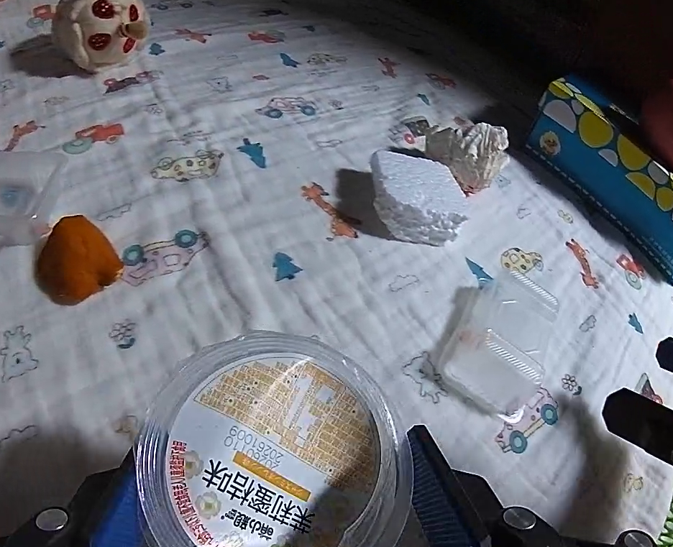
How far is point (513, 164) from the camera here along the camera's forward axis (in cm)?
39.0

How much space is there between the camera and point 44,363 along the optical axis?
0.167 m

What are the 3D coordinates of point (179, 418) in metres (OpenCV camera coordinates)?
(-0.037, 0.034, 0.095)

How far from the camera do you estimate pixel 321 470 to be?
0.101 metres

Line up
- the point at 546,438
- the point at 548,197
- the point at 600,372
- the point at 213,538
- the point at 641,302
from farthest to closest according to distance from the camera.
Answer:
the point at 548,197 > the point at 641,302 > the point at 600,372 > the point at 546,438 > the point at 213,538

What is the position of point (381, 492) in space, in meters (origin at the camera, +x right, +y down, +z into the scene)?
(0.013, 0.055, 0.103)

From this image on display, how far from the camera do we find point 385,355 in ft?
0.727

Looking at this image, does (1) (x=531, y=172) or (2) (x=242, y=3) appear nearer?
(1) (x=531, y=172)

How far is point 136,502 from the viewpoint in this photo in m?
0.084

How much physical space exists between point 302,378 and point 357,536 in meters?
0.043

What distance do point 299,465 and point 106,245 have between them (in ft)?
0.518

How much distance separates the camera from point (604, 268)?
13.02 inches

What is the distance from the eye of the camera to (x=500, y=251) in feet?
0.990

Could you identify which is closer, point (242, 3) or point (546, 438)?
point (546, 438)

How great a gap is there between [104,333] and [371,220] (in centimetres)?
17.4

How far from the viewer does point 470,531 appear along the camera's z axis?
0.070 m

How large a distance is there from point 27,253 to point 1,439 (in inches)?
4.16

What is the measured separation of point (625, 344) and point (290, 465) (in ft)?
0.959

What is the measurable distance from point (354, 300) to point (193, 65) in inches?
10.82

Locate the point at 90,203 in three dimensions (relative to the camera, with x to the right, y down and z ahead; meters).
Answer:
(-0.144, -0.045, 0.231)

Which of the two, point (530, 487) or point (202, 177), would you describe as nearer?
point (530, 487)

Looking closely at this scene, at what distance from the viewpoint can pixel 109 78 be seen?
0.321 metres

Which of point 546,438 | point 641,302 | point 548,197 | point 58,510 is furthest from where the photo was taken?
point 548,197
